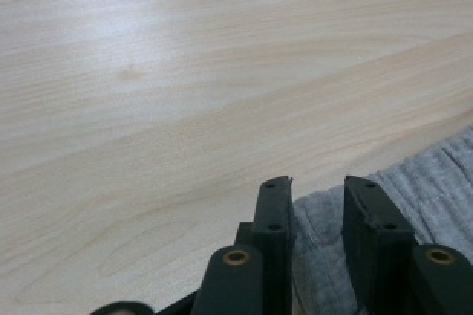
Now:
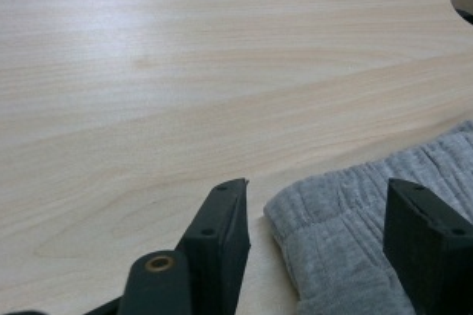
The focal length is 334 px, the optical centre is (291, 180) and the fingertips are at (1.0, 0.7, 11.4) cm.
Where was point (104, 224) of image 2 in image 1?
[91, 260]
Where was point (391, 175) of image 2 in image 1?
[406, 184]
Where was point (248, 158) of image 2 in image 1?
[249, 172]
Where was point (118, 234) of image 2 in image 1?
[107, 272]
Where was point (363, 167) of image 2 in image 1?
[373, 177]
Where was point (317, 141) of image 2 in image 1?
[326, 145]
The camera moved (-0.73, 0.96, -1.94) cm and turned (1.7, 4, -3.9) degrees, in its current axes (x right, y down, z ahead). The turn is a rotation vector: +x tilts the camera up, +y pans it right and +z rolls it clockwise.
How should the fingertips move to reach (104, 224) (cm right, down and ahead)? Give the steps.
In image 1: (91, 260)
Lens distortion: small
With the camera's turn undone = (91, 260) rotated by (-1.7, -4, 3.9) degrees = (51, 259)
Shift in x = 51 - 104 = -53 px
Pixels from centre = 51 - 291 = -240 px
Depth = (focal length · move right - pixels from centre · move ahead) / shift = (334 · (-0.73) - (-240) · (-1.94)) / (-53) = (-243.82 - 465.6) / (-53) = -709.42 / (-53) = 13.4 cm
Right of the camera = (x - centre x) · depth / focal length = (104 - 291) · 13.4 / 334 = -7.5 cm
Down from the camera = (y - centre y) · depth / focal length = (224 - 180) · 13.4 / 334 = 1.8 cm
Offset = (right, down, depth) - fingertips = (-7.5, 1.8, 13.4) - (1.0, 0.7, 11.4) = (-8.5, 1.1, 2.0) cm
Would closing now pinch that exact spot? no
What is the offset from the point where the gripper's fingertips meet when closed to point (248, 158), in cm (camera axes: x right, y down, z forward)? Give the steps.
In image 1: (249, 172)
Lens distortion: small
With the camera's turn undone = (249, 172) rotated by (-1.7, -4, 3.9) degrees = (225, 178)
Shift in x = 225 - 248 = -23 px
Pixels from centre = 225 - 291 = -66 px
Depth = (focal length · move right - pixels from centre · move ahead) / shift = (334 · (-0.73) - (-66) · (-1.94)) / (-23) = (-243.82 - 128.04) / (-23) = -371.86 / (-23) = 16.2 cm
Right of the camera = (x - centre x) · depth / focal length = (248 - 291) · 16.2 / 334 = -2.1 cm
Down from the camera = (y - centre y) · depth / focal length = (158 - 180) · 16.2 / 334 = -1.1 cm
Offset = (right, down, depth) - fingertips = (-2.1, -1.1, 16.2) - (1.0, 0.7, 11.4) = (-3.1, -1.8, 4.8) cm
Would closing now pinch that exact spot? no
